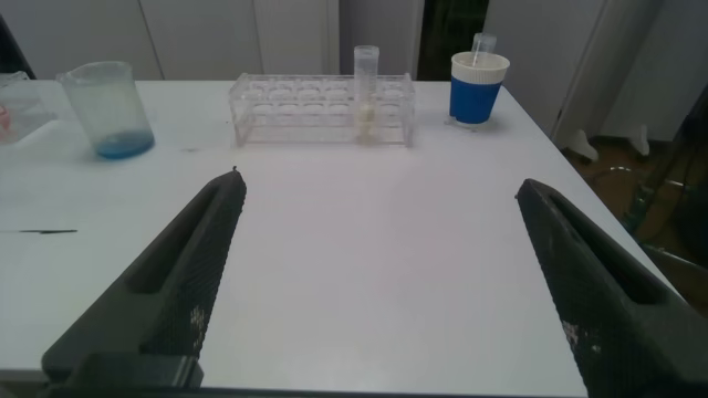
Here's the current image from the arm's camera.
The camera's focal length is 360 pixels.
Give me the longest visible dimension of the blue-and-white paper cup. 9.4 cm
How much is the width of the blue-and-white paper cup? 6.2 cm
